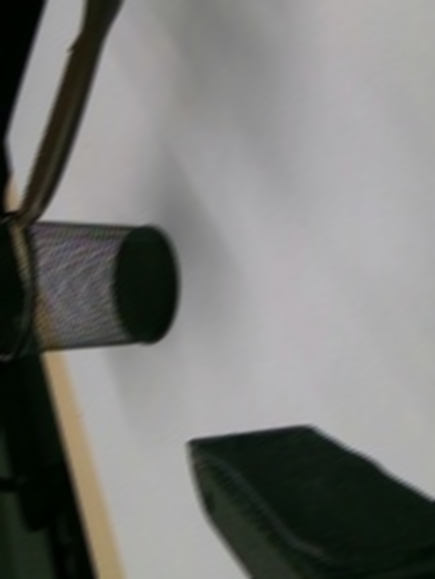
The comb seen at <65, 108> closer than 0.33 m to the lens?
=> yes
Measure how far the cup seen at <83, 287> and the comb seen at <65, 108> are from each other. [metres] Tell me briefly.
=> approx 0.112 m
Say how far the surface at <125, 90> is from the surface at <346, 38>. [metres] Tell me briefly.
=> Around 0.224 m.
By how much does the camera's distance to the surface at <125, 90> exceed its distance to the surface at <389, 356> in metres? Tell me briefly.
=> Roughly 0.183 m.
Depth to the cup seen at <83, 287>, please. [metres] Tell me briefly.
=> 0.315 m, roughly.
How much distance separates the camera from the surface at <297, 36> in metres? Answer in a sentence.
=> I'd estimate 0.260 m.
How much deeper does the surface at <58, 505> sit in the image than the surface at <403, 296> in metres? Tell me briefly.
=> Roughly 0.978 m farther from the camera.
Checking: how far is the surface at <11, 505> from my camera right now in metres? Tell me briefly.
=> Somewhere near 1.614 m.
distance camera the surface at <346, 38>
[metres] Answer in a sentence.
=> The surface at <346, 38> sits about 0.235 m away.
